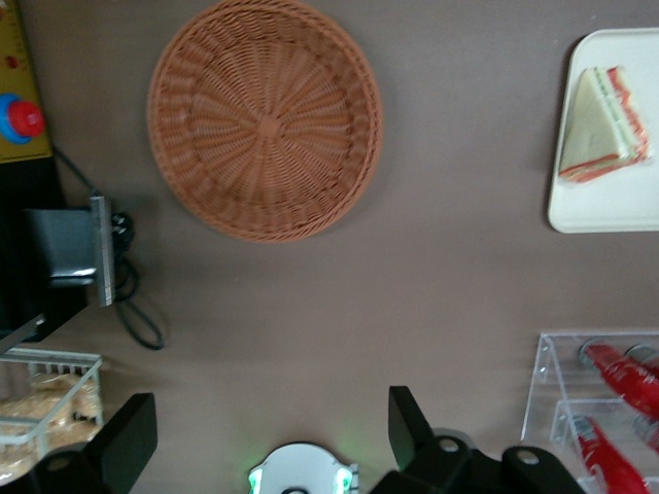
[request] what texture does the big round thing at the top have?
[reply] Woven, with ribs radiating from the center
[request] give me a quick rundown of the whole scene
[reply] A grey-brown surface holds a round wicker basket at the top and a wrapped sandwich on a white tray at upper right. A clear bin of red bottles is at lower right, and a white basket of packaged food is at lower left. A yellow and black device with a red button sits on the left, and black gripper parts and a white rounded device show along the bottom edge.
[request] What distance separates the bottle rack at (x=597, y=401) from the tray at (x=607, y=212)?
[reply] 0.33 m
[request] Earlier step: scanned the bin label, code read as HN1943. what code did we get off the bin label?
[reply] The bin label code was HN1943.
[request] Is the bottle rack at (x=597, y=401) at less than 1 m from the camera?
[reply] Yes
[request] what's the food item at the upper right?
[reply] It's a wedge-shaped sandwich in clear wrap.
